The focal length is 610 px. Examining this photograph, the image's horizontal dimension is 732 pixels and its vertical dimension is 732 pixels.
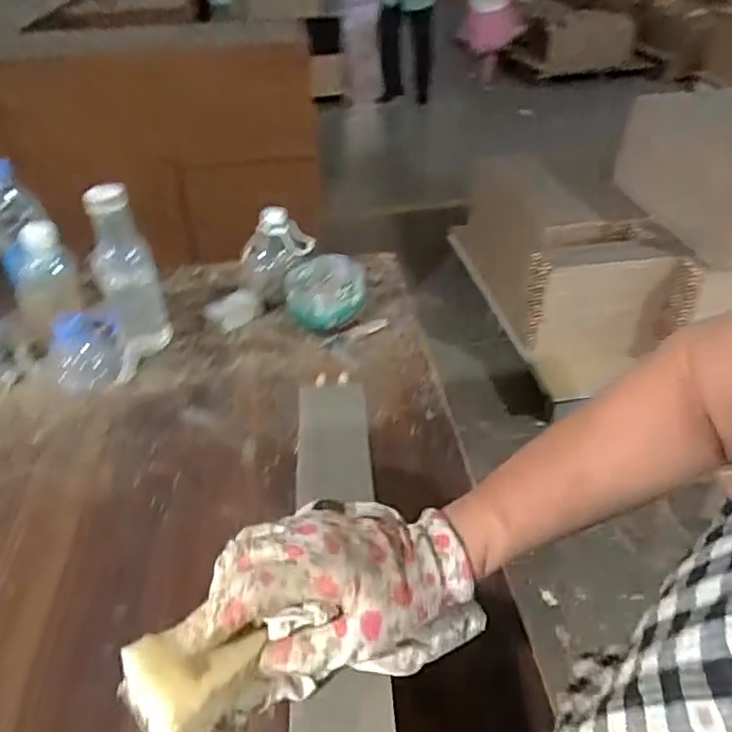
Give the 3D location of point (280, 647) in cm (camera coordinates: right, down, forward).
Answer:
(-4.3, 14.2, 30.7)

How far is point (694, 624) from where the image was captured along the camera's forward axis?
231 mm

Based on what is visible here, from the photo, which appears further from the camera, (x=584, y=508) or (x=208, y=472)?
(x=208, y=472)

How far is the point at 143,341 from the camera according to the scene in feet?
2.610

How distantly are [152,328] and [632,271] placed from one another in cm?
146.2

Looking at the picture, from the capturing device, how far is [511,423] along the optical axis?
1818 millimetres

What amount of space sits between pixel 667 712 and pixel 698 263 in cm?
173.3

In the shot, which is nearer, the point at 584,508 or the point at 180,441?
the point at 584,508

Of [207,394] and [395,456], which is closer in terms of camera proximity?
[395,456]

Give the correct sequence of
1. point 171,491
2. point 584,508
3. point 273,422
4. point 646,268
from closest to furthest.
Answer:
point 584,508
point 171,491
point 273,422
point 646,268

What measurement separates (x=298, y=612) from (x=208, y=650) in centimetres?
4.7

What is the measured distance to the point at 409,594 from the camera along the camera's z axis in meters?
0.324

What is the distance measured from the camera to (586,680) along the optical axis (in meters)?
0.345

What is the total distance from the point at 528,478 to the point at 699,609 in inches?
5.64

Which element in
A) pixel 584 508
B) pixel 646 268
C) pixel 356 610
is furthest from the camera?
pixel 646 268

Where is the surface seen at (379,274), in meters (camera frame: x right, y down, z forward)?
(0.021, -0.147, 0.984)

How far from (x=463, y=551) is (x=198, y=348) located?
56.5 cm

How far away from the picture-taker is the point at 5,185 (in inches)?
29.79

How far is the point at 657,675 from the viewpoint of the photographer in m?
0.242

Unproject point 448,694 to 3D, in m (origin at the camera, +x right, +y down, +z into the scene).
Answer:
(0.061, 0.244, 0.452)

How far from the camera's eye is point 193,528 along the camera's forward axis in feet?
1.933

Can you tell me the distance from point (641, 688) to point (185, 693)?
200 millimetres

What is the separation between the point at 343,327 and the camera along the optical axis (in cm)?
81.5
